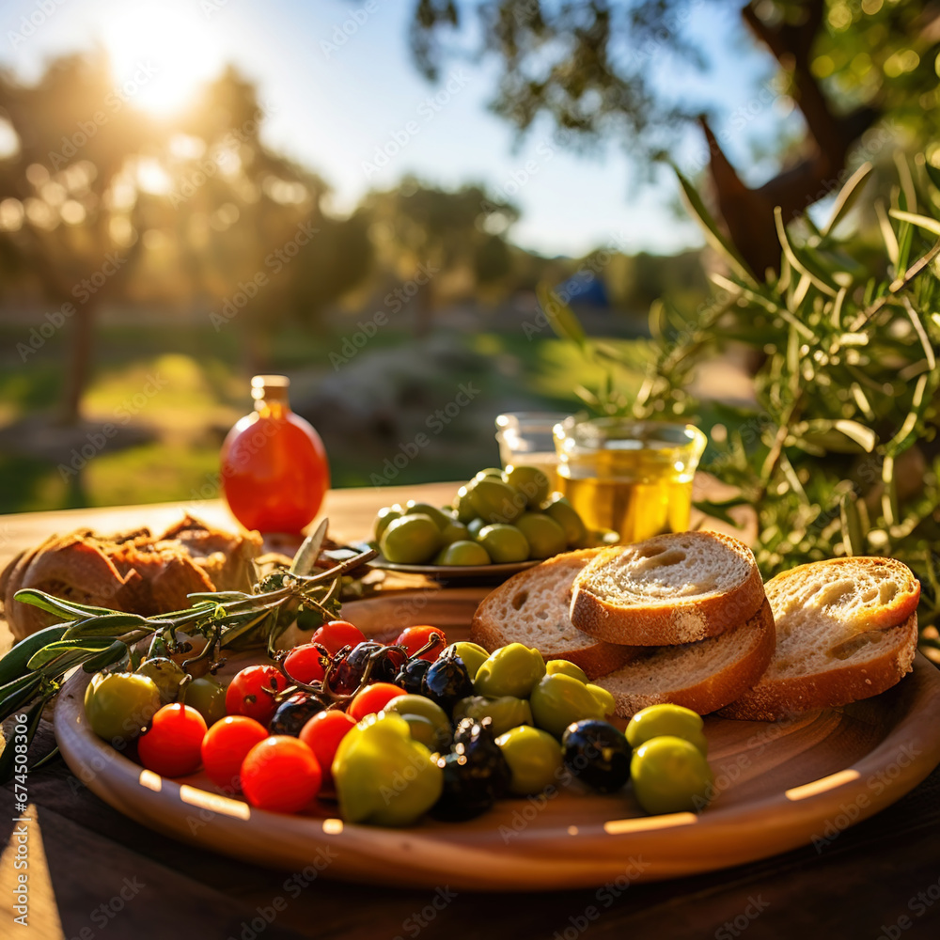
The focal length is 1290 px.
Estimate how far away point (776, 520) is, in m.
0.62
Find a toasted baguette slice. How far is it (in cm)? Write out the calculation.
Location: (668, 590)
Edge pixels: (572, 605), (759, 575)
Size in the image = √((759 - 572)² + (605 - 575)²) = 189 px
Actual size ≈ 7.5 cm
Distance = focal length · actual size / size in the image = 1290 · 7.5 / 189 = 51.2 cm
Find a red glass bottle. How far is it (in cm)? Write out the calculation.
Location: (274, 463)
Edge pixels: (268, 375), (277, 531)
Size in the image = √((277 - 268)² + (531 - 375)²) = 156 px
Actual size ≈ 8.7 cm
Distance = focal length · actual size / size in the image = 1290 · 8.7 / 156 = 71.9 cm
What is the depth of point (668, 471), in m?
0.62
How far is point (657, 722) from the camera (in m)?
0.42
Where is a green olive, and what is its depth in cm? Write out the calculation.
Location: (670, 775)
Edge pixels: (633, 756), (711, 796)
Size in the image = √((711 - 633)² + (796 - 756)²) = 88 px
Actual size ≈ 2.7 cm
Distance = focal length · actual size / size in the image = 1290 · 2.7 / 88 = 39.6 cm
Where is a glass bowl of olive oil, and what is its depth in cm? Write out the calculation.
Location: (628, 474)
Edge pixels: (556, 453), (690, 489)
Size in the image = √((690 - 556)² + (489 - 453)²) = 139 px
Actual size ≈ 6.9 cm
Distance = focal length · actual size / size in the image = 1290 · 6.9 / 139 = 64.0 cm
